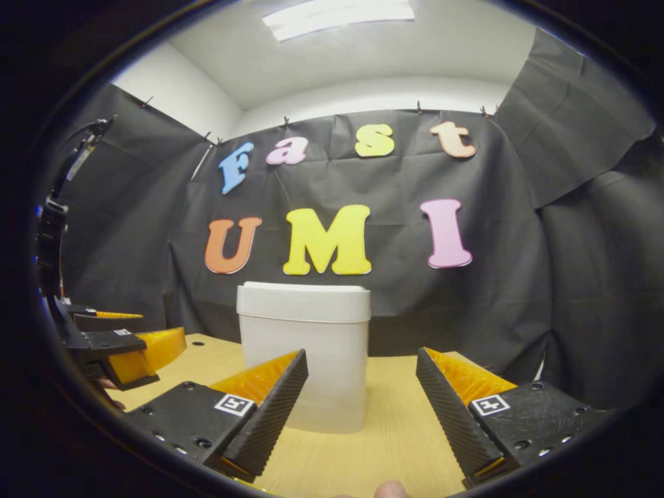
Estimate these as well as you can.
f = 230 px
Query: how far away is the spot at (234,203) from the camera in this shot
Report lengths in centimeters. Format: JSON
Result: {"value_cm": 104.3}
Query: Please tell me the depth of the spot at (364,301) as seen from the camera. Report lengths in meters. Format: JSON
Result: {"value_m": 0.288}
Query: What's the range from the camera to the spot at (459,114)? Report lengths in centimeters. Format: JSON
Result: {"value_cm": 83.0}
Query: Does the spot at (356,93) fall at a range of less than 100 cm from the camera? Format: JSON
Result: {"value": false}
